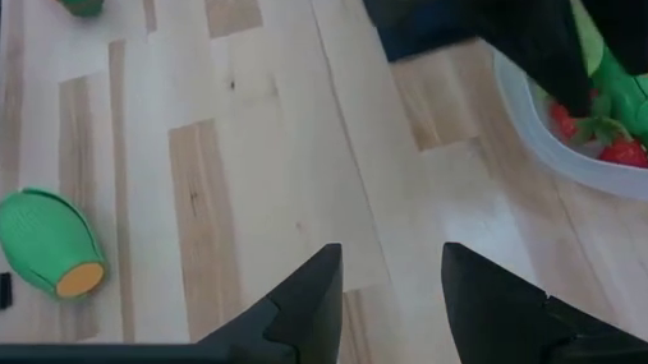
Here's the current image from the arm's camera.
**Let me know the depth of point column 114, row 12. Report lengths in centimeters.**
Around 38.0 centimeters

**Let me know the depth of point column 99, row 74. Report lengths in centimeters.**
Around 35.8 centimeters

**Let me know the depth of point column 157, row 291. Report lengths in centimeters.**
Around 28.5 centimeters

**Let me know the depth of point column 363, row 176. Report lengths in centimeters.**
Around 29.0 centimeters

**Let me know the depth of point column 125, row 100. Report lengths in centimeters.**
Around 34.4 centimeters

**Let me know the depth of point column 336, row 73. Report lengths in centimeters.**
Around 32.3 centimeters

